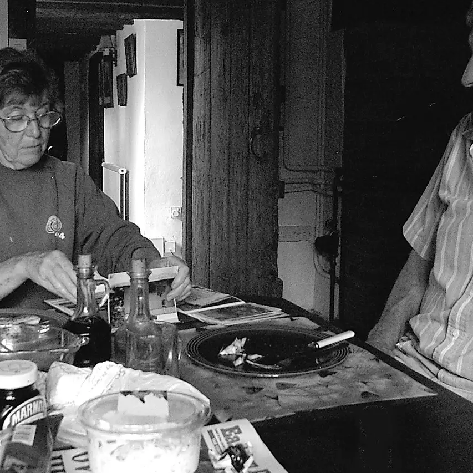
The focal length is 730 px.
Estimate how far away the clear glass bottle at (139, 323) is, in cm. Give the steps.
Opposite edges: (137, 258), (137, 369)
Physical span ~ 17.1 cm
Apparent span = 369 - 258 = 111 px
Depth = focal length * physical span / apparent span = 730 * 17.1 / 111 = 112.5 cm
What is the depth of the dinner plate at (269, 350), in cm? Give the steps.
Opposite edges: (186, 350), (349, 350)
Physical span ~ 29.2 cm
Apparent span = 349 - 186 = 163 px
Depth = focal length * physical span / apparent span = 730 * 29.2 / 163 = 130.8 cm
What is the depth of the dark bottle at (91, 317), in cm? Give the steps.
Opposite edges: (78, 254), (101, 362)
Physical span ~ 17.9 cm
Apparent span = sqrt((101 - 78)**2 + (362 - 254)**2) = 110 px
Depth = focal length * physical span / apparent span = 730 * 17.9 / 110 = 118.8 cm
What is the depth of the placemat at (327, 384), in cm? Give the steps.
Opposite edges: (181, 360), (434, 394)
Physical span ~ 39.0 cm
Apparent span = sqrt((434 - 181)**2 + (394 - 360)**2) = 255 px
Depth = focal length * physical span / apparent span = 730 * 39.0 / 255 = 111.6 cm
